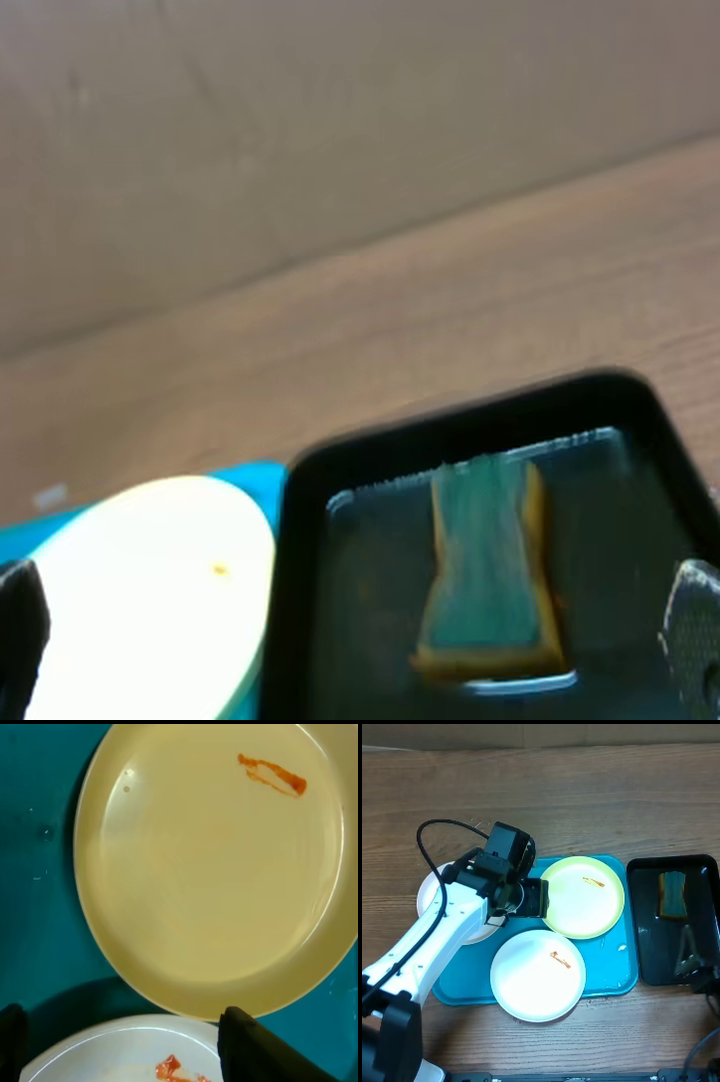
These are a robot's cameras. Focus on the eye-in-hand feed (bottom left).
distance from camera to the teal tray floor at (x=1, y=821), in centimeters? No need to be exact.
Around 15cm.
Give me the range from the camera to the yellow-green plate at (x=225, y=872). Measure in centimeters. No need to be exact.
Around 20cm.
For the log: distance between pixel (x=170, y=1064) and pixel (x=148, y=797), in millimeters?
Around 153mm.
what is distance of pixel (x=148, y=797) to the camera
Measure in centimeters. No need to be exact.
Around 17cm.
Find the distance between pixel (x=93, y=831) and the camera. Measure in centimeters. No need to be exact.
Around 16cm.
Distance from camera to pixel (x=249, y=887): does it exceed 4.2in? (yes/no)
Yes.
